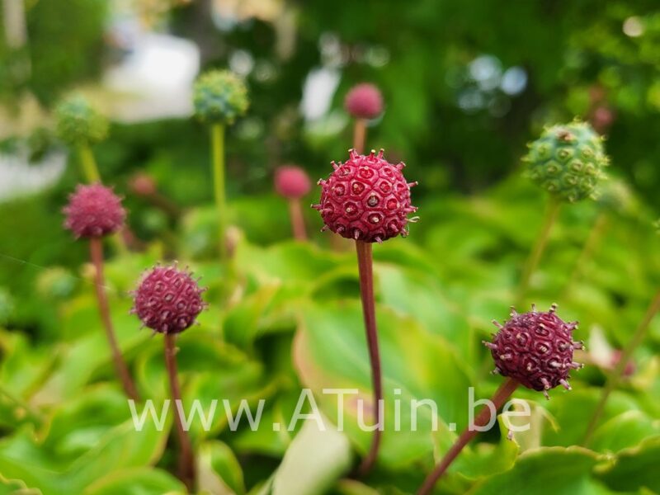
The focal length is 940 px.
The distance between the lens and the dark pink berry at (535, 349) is 0.146m.
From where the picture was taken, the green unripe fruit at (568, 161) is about 0.191m away.
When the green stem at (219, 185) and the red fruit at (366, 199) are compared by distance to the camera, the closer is the red fruit.
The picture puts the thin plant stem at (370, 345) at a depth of 0.165m.
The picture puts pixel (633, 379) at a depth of 0.222m.
